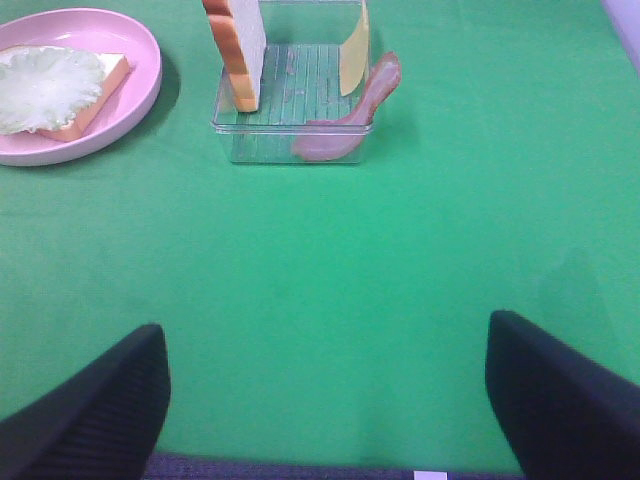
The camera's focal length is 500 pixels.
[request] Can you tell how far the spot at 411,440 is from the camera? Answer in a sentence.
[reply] The camera sees the spot at 411,440 at a depth of 302 millimetres.
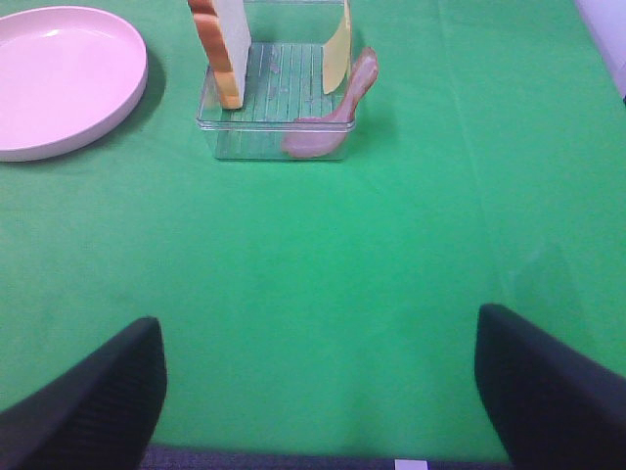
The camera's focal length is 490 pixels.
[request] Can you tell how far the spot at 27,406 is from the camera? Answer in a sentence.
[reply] The camera sees the spot at 27,406 at a depth of 80 millimetres.
